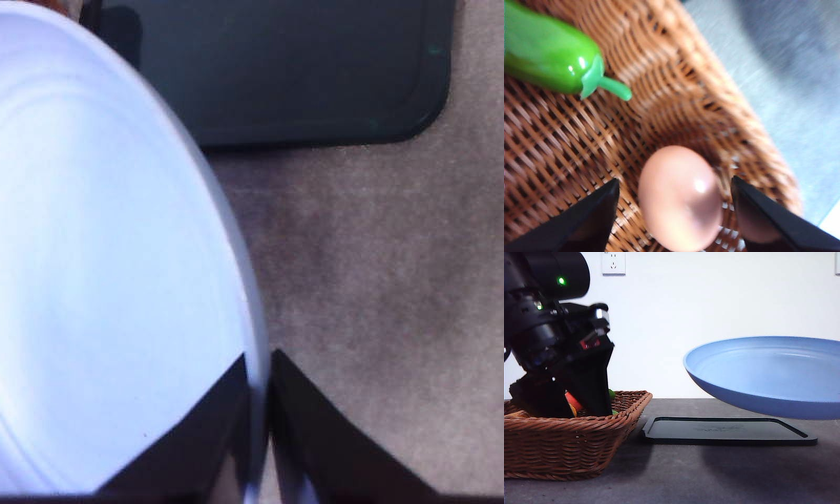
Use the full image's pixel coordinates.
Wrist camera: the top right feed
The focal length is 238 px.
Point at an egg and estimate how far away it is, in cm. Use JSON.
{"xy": [679, 196], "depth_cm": 11.5}
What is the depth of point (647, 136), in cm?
14.6
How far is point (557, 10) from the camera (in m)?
0.122
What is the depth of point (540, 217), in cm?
12.7
